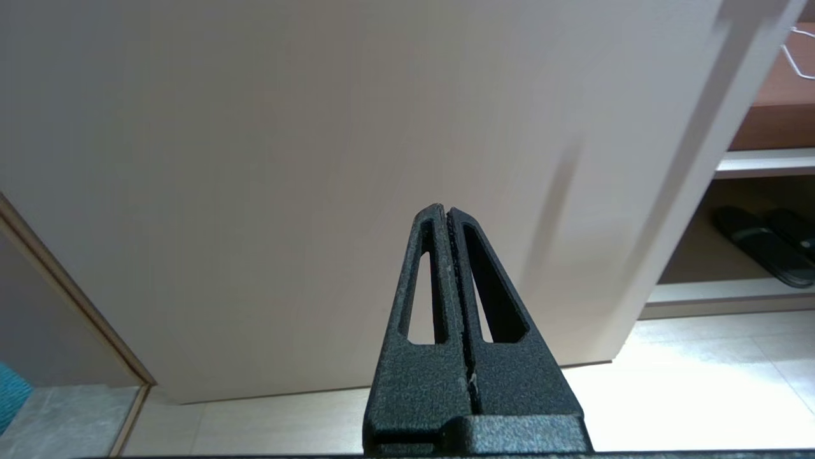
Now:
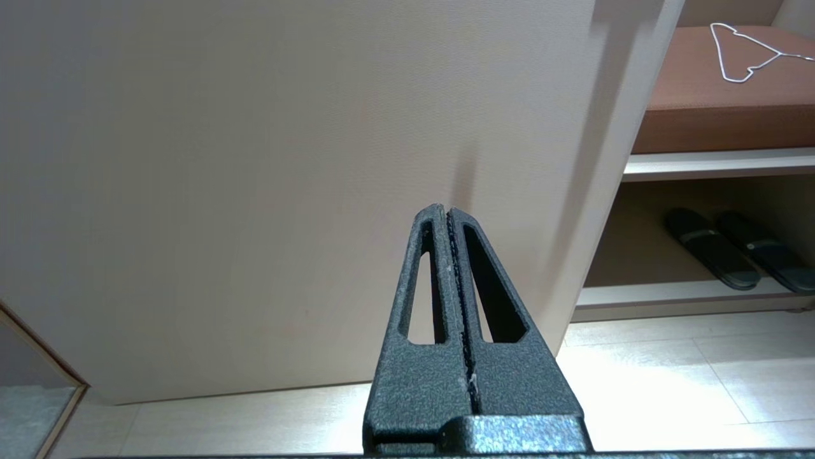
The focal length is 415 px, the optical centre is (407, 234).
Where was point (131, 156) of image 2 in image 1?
[242, 154]
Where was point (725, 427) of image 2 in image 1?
[796, 425]
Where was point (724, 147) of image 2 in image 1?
[800, 144]
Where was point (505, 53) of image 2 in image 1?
[625, 50]
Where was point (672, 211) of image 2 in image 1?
[721, 209]
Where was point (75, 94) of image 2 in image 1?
[199, 91]
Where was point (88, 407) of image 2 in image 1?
[153, 406]
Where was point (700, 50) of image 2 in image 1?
hidden
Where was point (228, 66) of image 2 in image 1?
[354, 63]
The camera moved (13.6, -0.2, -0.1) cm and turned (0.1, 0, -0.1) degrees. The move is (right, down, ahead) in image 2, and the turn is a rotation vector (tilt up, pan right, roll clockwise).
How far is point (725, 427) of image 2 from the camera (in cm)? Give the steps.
Match in image 1: (796, 425)
Lens distortion: small
Corrected for the turn = (796, 425) rotated by (-0.1, 0, 0.1) degrees = (796, 427)
Parallax in x = 796 - 725 = 71 px
Pixels from centre = 796 - 407 = 389 px
Depth = (focal length * move right - pixels from centre * move ahead) / parallax = (415 * 13.6 - 389 * (-0.1)) / 71 = (5644 - (-38.9)) / 71 = 5682.9 / 71 = 80.0 cm
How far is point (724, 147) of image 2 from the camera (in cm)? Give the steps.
Match in image 1: (800, 144)
Lens distortion: small
Corrected for the turn = (800, 144) rotated by (-0.1, 0, 0.1) degrees = (800, 145)
Parallax in x = 800 - 724 = 76 px
Pixels from centre = 800 - 407 = 393 px
Depth = (focal length * move right - pixels from centre * move ahead) / parallax = (415 * 13.6 - 393 * (-0.1)) / 76 = (5644 - (-39.3)) / 76 = 5683.3 / 76 = 74.8 cm
